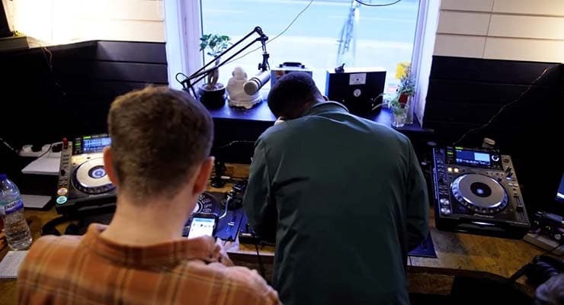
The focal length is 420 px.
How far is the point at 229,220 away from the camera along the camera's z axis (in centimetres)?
171

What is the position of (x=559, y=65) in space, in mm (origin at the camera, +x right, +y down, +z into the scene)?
(1155, -360, 1732)

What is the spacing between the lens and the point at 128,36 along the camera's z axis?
6.20 ft

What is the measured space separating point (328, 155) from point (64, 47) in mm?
1259

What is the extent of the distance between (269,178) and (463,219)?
0.83 meters

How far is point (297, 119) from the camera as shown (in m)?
1.29

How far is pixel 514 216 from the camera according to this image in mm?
1598

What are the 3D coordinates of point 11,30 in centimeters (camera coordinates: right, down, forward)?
(-106, -48, 164)

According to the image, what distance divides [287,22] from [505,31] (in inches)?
39.6

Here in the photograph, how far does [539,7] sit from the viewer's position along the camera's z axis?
1666mm

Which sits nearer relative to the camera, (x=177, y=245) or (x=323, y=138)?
(x=177, y=245)

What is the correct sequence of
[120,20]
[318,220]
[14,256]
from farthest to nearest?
[120,20], [14,256], [318,220]

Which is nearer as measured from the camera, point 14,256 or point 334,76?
point 14,256

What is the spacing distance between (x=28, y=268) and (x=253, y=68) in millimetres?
1695

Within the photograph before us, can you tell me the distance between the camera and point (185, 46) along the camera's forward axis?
2168mm

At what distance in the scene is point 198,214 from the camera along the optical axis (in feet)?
5.49

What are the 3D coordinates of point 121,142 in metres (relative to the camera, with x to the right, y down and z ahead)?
(-0.27, -0.02, 0.70)

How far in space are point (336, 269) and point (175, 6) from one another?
4.86 feet

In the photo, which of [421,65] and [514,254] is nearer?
[514,254]

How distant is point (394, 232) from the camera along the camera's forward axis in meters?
1.21

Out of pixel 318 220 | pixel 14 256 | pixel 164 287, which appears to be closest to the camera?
pixel 164 287

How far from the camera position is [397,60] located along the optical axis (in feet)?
7.07

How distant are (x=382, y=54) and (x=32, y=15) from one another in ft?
5.27
